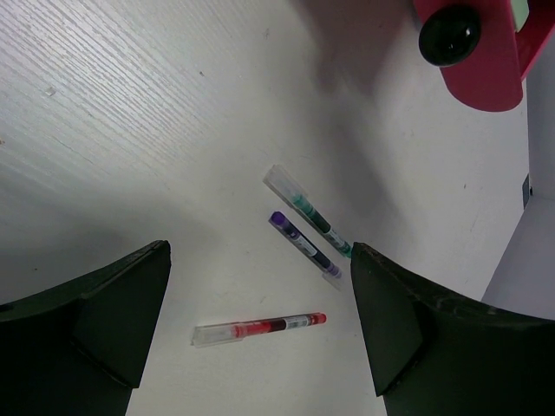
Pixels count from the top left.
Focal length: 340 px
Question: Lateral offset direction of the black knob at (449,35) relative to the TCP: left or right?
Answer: Right.

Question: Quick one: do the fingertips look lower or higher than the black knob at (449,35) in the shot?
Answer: Lower.

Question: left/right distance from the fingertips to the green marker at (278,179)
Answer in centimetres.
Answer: 1.0 centimetres to the right.

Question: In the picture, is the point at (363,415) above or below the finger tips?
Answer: Below.

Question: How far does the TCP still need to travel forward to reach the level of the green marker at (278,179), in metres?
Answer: 0.093 metres.

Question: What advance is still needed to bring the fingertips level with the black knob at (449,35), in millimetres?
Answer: 104 millimetres.

